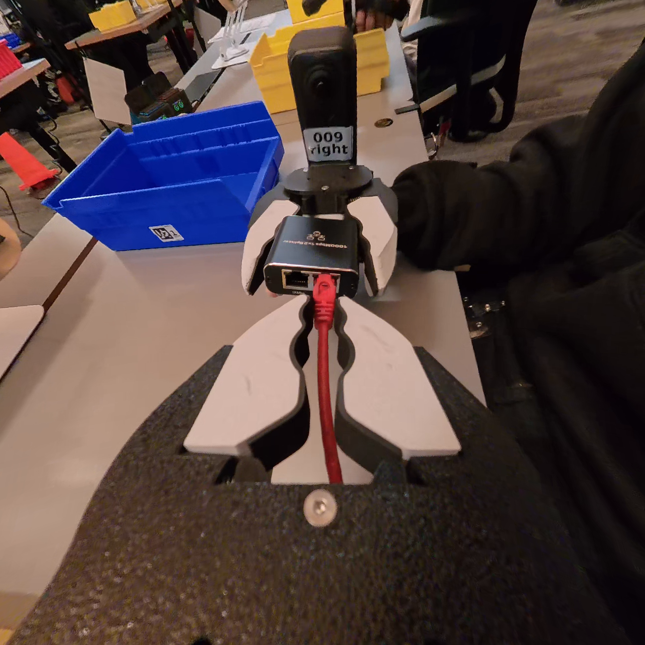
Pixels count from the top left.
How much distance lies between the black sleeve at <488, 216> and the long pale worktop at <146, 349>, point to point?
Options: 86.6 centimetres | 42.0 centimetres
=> 42.0 centimetres
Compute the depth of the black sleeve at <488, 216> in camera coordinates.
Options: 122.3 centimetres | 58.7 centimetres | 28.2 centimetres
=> 28.2 centimetres
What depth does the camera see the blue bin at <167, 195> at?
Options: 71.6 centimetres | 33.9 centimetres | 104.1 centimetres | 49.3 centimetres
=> 33.9 centimetres
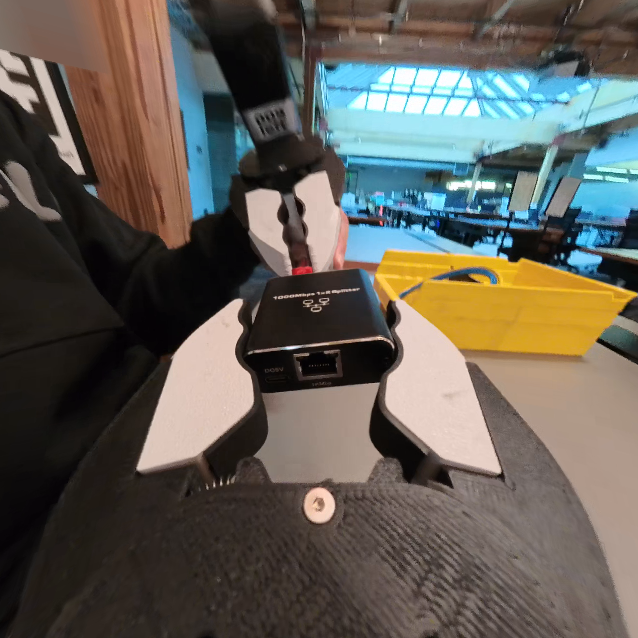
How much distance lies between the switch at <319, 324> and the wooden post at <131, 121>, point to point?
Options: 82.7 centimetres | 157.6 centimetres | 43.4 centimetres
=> 82.7 centimetres
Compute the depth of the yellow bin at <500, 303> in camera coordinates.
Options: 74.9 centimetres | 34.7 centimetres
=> 34.7 centimetres
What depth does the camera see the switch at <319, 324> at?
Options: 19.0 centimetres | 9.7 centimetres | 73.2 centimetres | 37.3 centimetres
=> 9.7 centimetres
